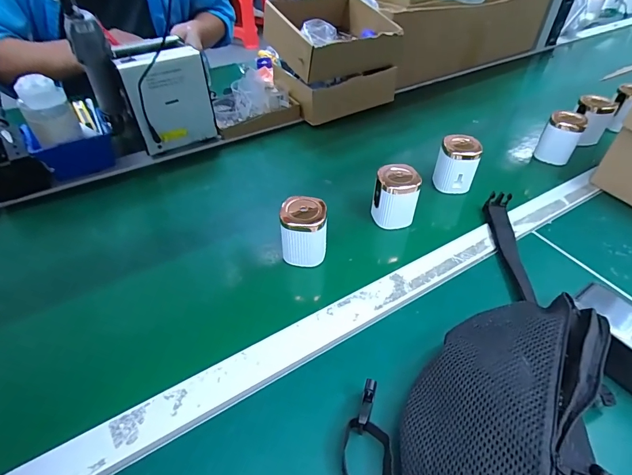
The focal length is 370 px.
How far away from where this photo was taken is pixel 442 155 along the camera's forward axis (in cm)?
56.8

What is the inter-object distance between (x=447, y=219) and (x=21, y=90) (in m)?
0.679

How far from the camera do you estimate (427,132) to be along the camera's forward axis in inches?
27.34

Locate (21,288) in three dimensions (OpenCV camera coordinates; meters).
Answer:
(-0.421, 0.073, 0.534)

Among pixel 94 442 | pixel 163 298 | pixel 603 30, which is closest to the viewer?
pixel 94 442

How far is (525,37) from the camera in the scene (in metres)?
0.981

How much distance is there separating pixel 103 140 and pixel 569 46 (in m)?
1.296

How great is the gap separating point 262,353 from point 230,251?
284 mm

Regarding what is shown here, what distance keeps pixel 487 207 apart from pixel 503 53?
66.4 cm

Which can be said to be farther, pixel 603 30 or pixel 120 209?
pixel 603 30

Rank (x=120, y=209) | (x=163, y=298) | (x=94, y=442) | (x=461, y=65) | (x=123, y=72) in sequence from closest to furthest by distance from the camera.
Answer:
(x=94, y=442)
(x=123, y=72)
(x=120, y=209)
(x=163, y=298)
(x=461, y=65)

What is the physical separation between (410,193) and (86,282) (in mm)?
552

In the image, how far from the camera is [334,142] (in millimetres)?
700

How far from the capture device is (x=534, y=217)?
0.540 m

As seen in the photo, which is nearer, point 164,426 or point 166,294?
point 164,426

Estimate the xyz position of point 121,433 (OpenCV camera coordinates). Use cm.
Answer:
(-17.0, 17.1, 32.7)

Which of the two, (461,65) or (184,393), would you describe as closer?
(184,393)

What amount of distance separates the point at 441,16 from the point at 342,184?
1.568ft

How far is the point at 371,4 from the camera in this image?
771mm

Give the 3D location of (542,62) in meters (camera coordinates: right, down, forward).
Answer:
(0.654, -0.504, 1.078)

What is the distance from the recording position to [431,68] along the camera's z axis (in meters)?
0.844

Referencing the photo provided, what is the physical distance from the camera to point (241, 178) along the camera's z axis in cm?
64.9

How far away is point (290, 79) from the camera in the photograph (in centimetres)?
73.6
